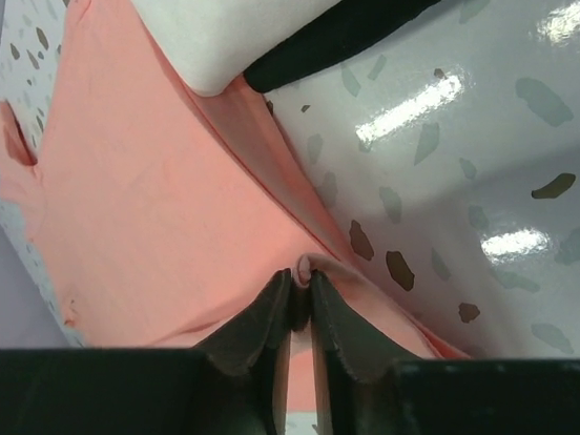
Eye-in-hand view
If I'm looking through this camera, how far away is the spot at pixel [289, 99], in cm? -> ~19.4 centimetres
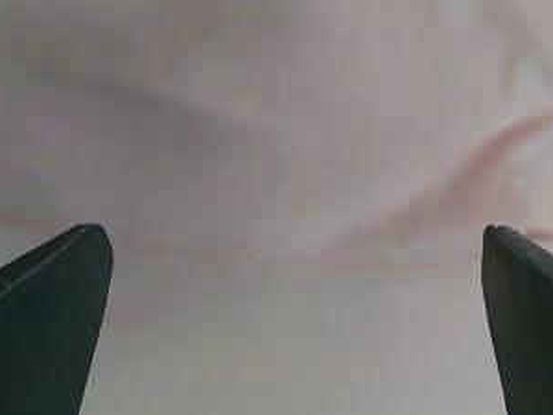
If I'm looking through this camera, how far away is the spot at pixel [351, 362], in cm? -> ~25.5 centimetres
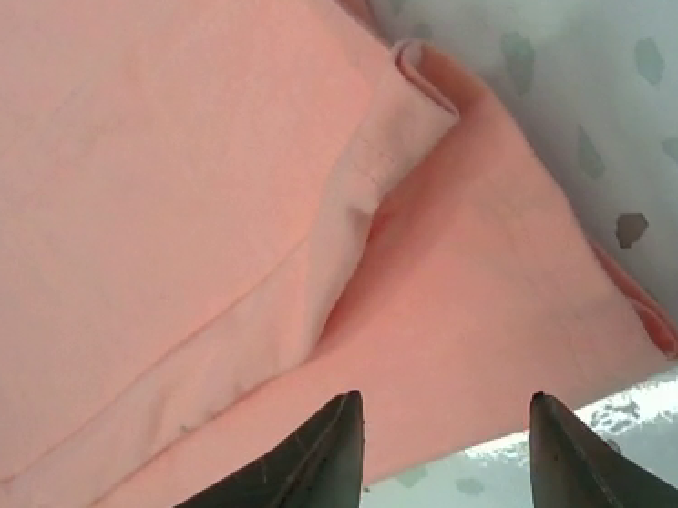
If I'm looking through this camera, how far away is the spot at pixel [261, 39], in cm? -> ~26.3 centimetres
